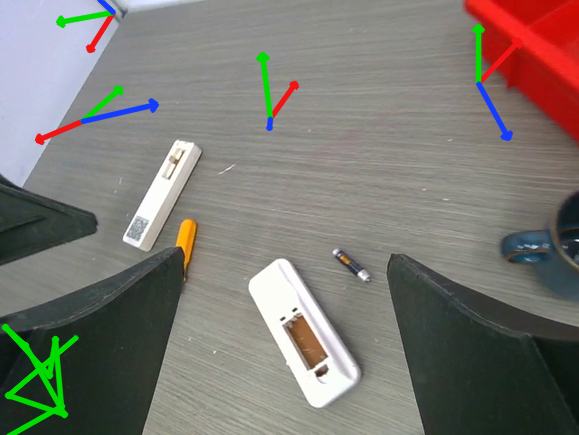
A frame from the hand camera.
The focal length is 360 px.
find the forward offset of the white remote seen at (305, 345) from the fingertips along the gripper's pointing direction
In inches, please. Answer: Approx. 1.2 inches
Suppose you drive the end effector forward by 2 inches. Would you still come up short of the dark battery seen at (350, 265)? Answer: Yes
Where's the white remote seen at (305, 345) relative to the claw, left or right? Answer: Right
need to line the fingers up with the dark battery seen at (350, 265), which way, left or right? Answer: Right
